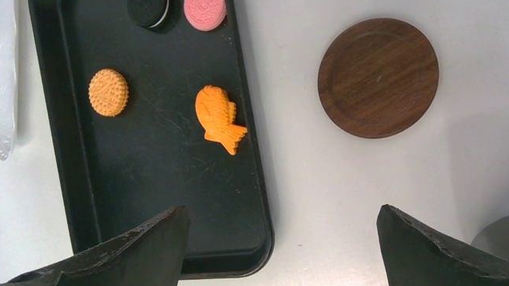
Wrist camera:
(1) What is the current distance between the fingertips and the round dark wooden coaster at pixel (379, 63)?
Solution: 15.7 centimetres
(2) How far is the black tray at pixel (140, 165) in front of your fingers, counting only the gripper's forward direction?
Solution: 14.4 centimetres
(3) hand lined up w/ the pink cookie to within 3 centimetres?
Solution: No
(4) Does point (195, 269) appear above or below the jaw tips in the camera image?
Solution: Below
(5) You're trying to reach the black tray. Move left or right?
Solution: Left
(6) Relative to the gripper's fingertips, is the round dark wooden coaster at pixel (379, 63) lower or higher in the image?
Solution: Higher
